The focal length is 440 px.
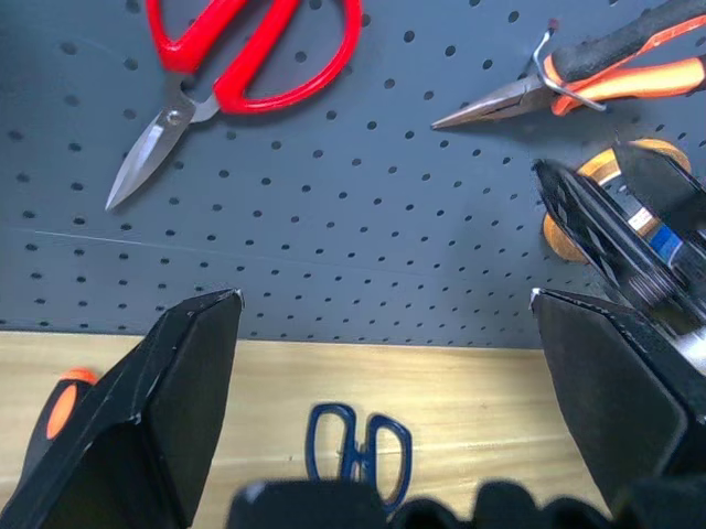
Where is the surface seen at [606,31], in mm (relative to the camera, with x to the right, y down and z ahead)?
(135, -125, 227)

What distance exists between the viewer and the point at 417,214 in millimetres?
289

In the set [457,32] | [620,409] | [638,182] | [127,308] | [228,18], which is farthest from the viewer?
[127,308]

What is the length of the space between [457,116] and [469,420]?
0.833 feet

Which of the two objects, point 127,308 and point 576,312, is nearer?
point 576,312

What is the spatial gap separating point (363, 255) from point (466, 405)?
17.5 cm

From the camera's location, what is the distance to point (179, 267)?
11.15 inches

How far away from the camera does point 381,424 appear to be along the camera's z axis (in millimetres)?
334

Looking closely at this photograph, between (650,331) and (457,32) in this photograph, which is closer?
(650,331)

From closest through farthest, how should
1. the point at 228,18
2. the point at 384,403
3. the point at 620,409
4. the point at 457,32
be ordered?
the point at 620,409
the point at 228,18
the point at 457,32
the point at 384,403

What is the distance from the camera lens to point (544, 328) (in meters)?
0.10

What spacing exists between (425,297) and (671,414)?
0.29 metres

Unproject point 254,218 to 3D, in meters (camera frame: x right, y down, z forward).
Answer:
(-0.060, -0.030, 0.267)

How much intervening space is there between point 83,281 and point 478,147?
0.862ft

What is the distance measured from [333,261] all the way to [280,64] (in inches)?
5.44

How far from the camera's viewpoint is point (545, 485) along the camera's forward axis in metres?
0.35

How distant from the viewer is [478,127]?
0.25m

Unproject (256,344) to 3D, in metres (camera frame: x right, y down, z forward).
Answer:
(-0.076, 0.062, 0.349)

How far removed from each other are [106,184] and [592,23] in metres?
0.27

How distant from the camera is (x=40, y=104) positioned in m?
0.20

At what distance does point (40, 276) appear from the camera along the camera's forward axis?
0.27 meters

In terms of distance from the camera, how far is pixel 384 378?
0.37 meters

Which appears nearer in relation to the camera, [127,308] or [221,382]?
[221,382]
